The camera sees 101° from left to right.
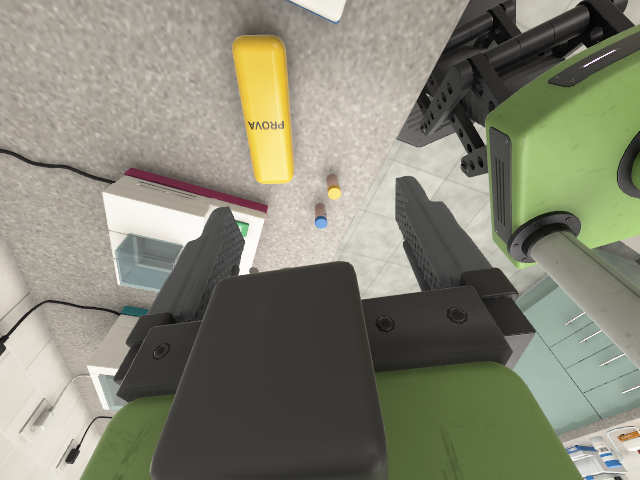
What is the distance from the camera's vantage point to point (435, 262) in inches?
3.72

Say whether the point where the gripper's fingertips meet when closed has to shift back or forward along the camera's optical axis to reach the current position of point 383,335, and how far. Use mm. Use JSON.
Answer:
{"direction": "back", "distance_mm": 93}

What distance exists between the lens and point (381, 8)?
31.1 cm

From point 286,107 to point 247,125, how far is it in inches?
2.21

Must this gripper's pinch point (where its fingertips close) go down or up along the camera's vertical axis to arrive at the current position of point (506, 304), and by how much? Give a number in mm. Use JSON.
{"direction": "down", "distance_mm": 35}

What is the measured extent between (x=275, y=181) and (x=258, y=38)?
16.9cm

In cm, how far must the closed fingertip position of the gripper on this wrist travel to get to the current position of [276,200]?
32.5

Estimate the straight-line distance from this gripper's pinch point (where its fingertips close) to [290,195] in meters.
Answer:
0.316

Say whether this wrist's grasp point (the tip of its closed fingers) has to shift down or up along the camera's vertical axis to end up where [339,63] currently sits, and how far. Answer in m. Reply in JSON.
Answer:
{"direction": "up", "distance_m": 0.213}

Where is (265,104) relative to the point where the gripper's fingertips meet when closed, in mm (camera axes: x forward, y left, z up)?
(168, 64, 151)

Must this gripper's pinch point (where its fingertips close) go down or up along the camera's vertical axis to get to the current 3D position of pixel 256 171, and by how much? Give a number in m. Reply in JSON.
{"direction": "up", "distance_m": 0.083}

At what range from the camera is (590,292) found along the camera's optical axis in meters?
0.286

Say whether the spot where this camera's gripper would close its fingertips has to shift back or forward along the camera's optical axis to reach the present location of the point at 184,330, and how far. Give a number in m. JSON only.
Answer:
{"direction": "back", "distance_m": 0.081}

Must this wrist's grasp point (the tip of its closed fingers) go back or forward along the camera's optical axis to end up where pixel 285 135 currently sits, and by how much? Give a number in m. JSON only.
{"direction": "forward", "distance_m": 0.195}

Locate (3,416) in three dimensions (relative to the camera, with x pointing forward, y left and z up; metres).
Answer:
(0.614, 0.738, -0.411)

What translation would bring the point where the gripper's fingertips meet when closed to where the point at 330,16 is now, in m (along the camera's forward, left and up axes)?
(0.119, -0.014, 0.218)

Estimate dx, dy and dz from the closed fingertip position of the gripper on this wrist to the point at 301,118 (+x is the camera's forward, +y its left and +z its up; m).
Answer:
(0.227, 0.024, 0.161)

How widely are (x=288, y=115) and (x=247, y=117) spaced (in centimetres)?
5.2

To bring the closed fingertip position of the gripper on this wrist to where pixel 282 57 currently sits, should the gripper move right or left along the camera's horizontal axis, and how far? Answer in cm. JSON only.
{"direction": "left", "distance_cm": 4.0}

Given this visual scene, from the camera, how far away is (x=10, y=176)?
425mm
